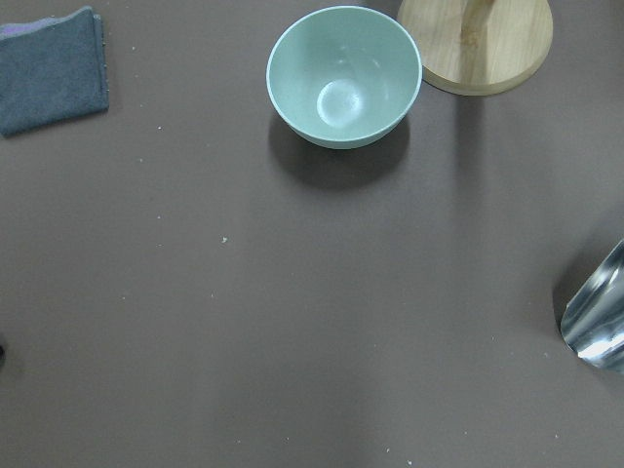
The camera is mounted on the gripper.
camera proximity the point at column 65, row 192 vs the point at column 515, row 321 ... the point at column 515, row 321
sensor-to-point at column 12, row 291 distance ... 42.9 cm
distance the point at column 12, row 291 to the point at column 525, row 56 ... 53.7 cm
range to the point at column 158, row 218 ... 43.3 cm
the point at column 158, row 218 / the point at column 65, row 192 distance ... 10.2 cm
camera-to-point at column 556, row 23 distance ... 44.4 cm
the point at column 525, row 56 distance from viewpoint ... 42.7 cm
